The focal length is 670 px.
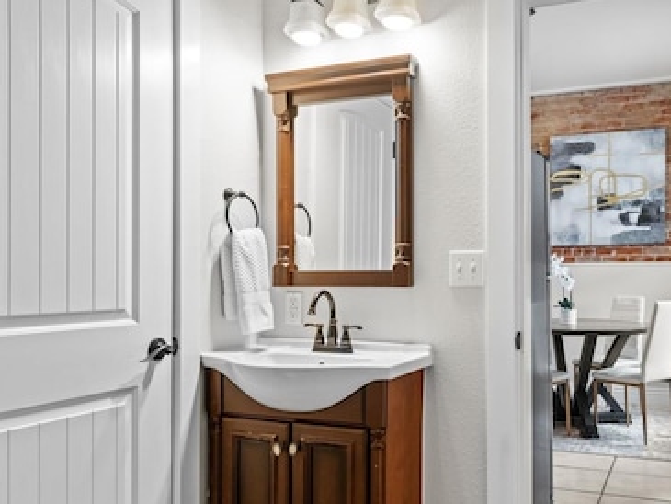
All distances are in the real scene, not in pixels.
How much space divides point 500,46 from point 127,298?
1351 mm

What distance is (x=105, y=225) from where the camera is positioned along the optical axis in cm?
193

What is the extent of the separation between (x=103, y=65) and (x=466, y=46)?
3.56 ft

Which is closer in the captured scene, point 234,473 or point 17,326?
point 17,326

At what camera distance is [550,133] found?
5.66 meters

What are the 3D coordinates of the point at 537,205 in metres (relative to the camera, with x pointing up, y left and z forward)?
(0.20, -0.84, 2.70)

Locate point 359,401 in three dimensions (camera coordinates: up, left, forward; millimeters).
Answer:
(-434, -72, 1913)

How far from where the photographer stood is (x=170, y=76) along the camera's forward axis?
84.6 inches

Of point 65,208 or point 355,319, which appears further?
point 355,319

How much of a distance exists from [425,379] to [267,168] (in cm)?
99

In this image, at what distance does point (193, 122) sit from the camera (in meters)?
2.20

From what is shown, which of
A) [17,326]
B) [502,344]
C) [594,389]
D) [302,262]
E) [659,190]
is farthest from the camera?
[659,190]

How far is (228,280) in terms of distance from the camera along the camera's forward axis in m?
2.30

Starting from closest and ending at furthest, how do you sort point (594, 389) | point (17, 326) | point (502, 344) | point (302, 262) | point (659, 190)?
1. point (17, 326)
2. point (502, 344)
3. point (302, 262)
4. point (594, 389)
5. point (659, 190)

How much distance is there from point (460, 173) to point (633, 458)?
2589 mm

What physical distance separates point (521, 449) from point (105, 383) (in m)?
1.24

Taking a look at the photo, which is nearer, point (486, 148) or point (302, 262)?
point (486, 148)

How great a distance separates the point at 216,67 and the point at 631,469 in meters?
3.03

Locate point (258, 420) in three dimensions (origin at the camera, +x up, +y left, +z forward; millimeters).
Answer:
(-519, 232, 2072)

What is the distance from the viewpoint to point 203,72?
2.27 metres

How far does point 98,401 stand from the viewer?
1881 millimetres

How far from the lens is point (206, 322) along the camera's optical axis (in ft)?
7.42

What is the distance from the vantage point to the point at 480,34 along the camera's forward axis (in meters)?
2.13
